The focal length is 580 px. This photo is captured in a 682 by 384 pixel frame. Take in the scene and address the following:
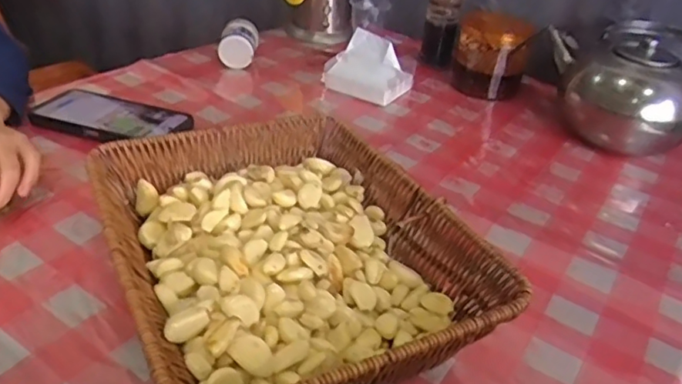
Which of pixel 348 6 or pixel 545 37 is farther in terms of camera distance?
pixel 348 6

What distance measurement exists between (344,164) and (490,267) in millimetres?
189

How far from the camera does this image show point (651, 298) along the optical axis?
0.501m

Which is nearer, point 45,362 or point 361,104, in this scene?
point 45,362

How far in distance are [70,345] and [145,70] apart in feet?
1.527

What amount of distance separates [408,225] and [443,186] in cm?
16.7

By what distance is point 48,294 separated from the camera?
437mm

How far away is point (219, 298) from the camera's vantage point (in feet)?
1.259

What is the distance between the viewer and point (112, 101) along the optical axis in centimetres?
67.8

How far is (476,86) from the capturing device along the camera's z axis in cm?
82.7

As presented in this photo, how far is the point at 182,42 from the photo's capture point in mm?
1402

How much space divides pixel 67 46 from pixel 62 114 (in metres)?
1.232

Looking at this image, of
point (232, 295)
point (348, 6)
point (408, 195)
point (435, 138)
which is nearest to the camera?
point (232, 295)

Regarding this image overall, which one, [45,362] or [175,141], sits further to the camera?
[175,141]

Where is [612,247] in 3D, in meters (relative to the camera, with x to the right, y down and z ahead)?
(0.259, 0.053, 0.554)

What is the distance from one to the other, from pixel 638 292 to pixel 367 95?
1.321 feet

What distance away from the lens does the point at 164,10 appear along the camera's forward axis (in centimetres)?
140.2

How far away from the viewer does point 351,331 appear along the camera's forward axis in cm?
39.5

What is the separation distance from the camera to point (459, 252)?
17.03 inches

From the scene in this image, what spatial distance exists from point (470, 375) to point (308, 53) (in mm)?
593

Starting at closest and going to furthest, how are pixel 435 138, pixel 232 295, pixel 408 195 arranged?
1. pixel 232 295
2. pixel 408 195
3. pixel 435 138

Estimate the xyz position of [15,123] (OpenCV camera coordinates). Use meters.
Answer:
(-0.356, -0.075, 0.641)

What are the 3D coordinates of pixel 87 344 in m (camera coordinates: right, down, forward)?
(-0.173, 0.104, 0.403)
